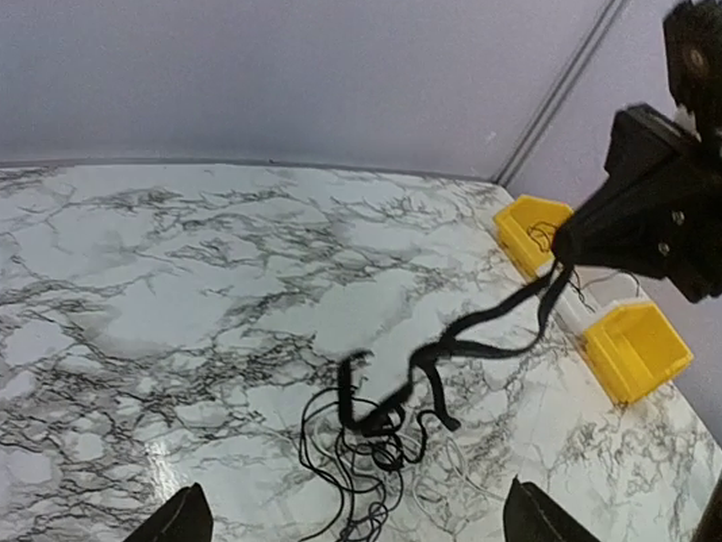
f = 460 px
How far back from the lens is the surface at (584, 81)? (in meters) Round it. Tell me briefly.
The distance from the camera to the surface at (584, 81) is 0.80 m.
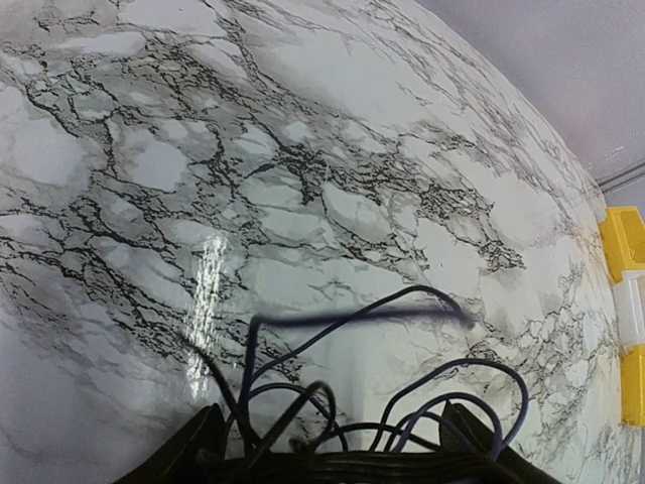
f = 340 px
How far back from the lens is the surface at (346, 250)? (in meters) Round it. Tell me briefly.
The distance from the camera to the surface at (346, 250) is 0.15 m.
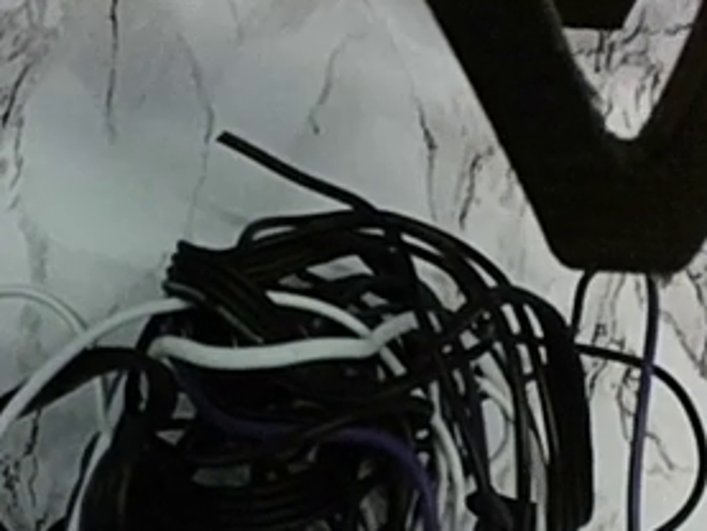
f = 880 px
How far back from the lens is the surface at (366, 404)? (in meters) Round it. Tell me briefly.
The distance from the camera to the surface at (366, 404) is 0.11 m.
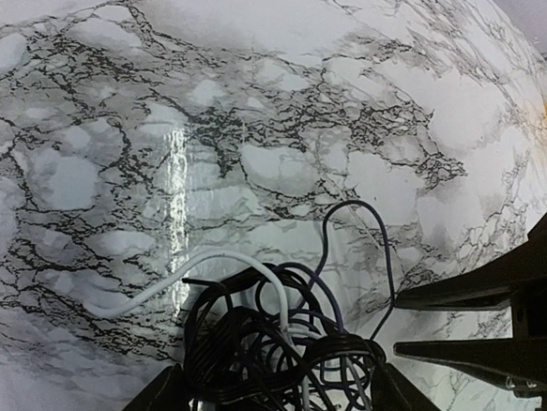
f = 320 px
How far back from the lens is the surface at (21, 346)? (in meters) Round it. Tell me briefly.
The distance from the camera to the surface at (21, 346) is 0.09 m.
